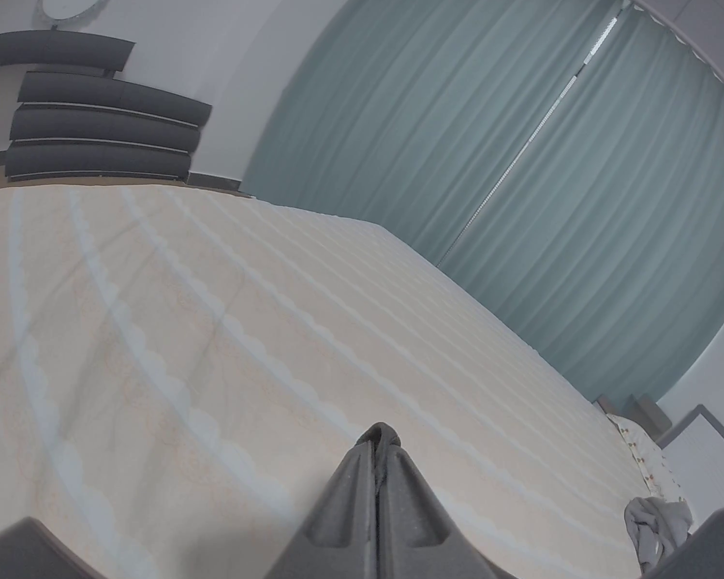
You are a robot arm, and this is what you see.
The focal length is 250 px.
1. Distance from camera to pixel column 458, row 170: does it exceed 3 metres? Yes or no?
no
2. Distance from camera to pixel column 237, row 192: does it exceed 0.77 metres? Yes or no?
yes
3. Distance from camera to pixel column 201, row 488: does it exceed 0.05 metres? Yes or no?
yes
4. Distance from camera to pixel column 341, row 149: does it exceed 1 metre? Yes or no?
yes
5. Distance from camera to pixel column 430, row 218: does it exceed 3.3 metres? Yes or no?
no
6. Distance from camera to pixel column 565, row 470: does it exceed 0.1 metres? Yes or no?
yes
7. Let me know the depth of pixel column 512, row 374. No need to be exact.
0.5 metres
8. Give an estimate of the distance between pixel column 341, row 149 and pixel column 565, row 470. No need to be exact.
1.8 metres
